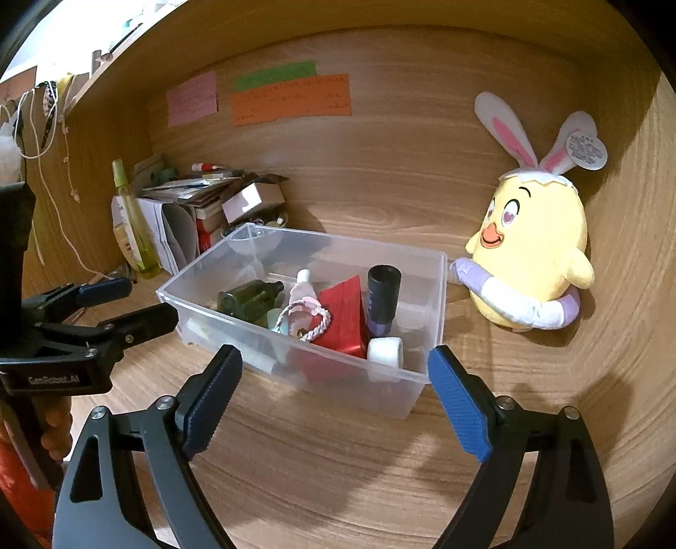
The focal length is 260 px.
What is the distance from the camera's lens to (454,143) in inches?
11.13

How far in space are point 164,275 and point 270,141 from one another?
29.1 cm

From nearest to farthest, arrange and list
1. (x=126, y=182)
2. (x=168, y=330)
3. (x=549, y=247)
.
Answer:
(x=168, y=330)
(x=549, y=247)
(x=126, y=182)

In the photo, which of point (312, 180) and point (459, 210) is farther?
point (312, 180)

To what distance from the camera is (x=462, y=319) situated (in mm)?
280

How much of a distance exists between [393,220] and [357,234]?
0.06 metres

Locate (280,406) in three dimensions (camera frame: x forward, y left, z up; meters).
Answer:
(0.206, 0.047, -0.110)

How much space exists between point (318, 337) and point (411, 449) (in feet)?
0.41

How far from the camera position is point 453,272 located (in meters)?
0.27

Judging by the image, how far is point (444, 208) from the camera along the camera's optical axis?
1.113 ft

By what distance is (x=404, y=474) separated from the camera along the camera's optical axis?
0.15 metres

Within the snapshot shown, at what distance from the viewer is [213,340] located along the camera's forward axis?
0.761 ft

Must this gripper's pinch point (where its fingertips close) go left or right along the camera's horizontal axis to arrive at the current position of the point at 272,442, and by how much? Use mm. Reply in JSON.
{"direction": "left", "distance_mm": 50}

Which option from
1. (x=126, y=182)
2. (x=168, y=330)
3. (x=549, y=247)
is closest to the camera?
(x=168, y=330)

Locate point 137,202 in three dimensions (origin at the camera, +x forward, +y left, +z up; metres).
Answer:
(0.326, 0.324, 0.129)

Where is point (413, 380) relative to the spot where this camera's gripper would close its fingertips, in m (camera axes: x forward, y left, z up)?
(0.015, -0.047, -0.024)

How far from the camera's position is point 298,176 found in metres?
0.39

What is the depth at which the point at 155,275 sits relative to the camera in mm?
390

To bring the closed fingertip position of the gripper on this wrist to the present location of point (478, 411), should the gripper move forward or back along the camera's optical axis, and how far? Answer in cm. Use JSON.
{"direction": "back", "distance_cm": 6.3}

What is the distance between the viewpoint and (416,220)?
36.5cm

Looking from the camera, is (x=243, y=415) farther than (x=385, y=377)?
Yes

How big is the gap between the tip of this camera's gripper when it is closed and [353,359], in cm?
3.5

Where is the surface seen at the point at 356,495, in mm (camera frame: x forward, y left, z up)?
(139, -17, -154)

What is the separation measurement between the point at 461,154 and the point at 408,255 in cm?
16.6

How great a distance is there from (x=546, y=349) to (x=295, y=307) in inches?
11.73

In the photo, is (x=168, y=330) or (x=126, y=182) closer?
(x=168, y=330)

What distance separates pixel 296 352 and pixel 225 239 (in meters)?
0.20
